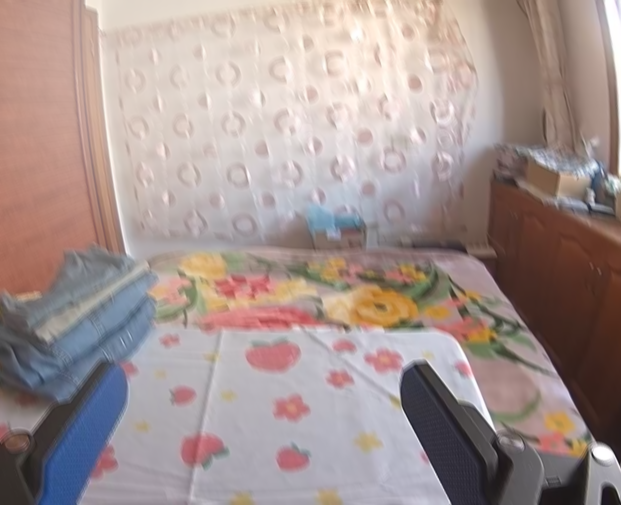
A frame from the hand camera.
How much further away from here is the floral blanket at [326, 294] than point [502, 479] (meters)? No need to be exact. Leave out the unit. 1.2
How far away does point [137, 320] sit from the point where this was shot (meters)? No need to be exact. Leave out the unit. 0.6
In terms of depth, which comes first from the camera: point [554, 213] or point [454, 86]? point [554, 213]
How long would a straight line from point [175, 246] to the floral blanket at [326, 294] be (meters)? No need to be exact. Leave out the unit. 1.5
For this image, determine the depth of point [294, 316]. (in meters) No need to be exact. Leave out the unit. 1.1
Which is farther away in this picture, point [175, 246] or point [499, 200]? point [175, 246]
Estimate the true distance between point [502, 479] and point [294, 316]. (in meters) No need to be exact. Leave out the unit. 1.1
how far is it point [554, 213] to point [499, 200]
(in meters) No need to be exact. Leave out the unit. 0.6
